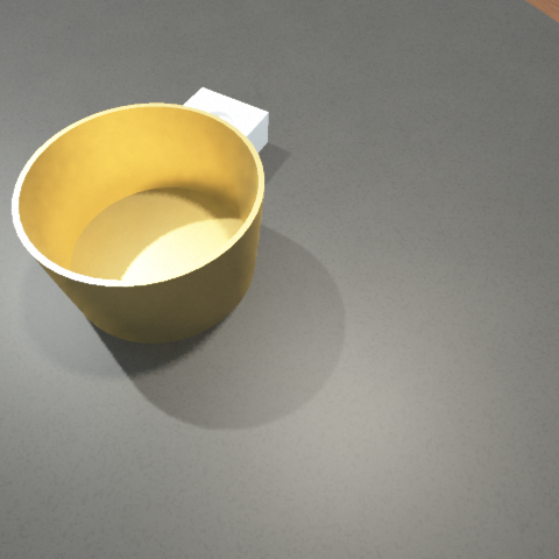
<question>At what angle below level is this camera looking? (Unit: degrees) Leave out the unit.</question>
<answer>57</answer>
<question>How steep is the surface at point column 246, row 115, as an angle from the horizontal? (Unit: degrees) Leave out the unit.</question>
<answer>0</answer>
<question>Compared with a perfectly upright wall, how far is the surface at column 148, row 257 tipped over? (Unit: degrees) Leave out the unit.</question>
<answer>90</answer>
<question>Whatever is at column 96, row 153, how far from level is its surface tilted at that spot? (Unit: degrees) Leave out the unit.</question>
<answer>86</answer>
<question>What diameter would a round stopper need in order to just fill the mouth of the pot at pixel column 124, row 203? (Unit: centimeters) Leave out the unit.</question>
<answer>14.8</answer>
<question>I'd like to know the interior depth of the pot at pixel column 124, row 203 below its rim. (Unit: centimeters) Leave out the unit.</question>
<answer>7.6</answer>
